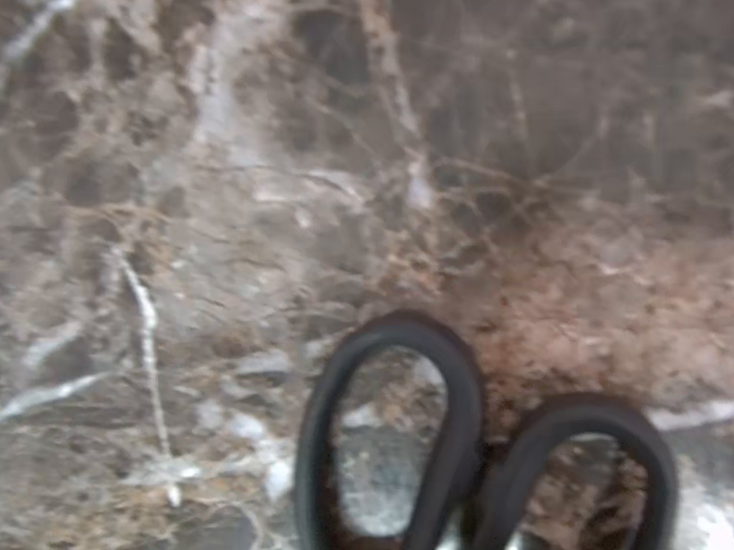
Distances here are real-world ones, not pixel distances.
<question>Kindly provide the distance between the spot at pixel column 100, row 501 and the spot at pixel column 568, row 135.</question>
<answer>12.8 centimeters</answer>
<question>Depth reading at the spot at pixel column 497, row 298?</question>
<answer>9.2 centimeters</answer>
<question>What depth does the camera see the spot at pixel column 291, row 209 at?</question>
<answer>10.3 centimeters</answer>
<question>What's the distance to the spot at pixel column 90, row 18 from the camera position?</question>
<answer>11.0 centimeters</answer>
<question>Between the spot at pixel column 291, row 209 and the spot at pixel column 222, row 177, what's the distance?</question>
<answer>1.5 centimeters</answer>
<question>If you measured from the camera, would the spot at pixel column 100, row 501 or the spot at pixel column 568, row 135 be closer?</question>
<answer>the spot at pixel column 568, row 135</answer>
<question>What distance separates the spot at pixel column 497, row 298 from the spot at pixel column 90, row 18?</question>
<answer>9.2 centimeters</answer>
